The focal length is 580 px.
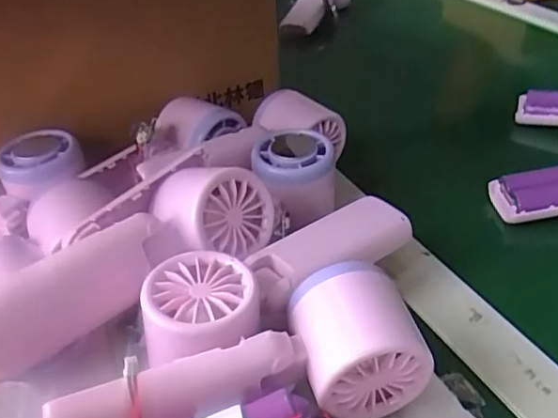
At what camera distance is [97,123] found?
0.564 m

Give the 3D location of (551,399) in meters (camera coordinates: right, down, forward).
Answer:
(0.136, 0.095, 0.287)

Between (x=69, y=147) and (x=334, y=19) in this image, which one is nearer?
(x=69, y=147)

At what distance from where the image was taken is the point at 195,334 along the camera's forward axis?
0.249 metres

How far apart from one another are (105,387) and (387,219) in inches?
7.12

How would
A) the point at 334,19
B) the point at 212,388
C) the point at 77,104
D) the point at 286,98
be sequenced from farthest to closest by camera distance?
the point at 334,19 → the point at 77,104 → the point at 286,98 → the point at 212,388

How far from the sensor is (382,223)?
337 millimetres

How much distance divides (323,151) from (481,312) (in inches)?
5.58

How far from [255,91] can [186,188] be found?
195mm

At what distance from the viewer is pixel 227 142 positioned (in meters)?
0.397

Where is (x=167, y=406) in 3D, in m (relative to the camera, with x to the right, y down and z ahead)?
(-0.047, 0.084, 0.245)

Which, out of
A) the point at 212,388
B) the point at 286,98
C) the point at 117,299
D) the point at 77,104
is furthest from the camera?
the point at 77,104

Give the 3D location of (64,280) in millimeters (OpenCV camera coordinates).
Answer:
(-102, 34, 276)

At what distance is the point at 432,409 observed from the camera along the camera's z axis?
0.273 meters

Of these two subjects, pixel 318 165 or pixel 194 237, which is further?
pixel 318 165

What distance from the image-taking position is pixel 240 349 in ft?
0.818

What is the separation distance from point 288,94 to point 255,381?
0.832 feet

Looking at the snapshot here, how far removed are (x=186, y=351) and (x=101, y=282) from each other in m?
0.068

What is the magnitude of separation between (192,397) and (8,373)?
3.51 inches

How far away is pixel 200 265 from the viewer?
285 millimetres

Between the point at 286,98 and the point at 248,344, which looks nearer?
the point at 248,344

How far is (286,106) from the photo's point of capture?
1.434ft

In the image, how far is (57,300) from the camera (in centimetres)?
27.5
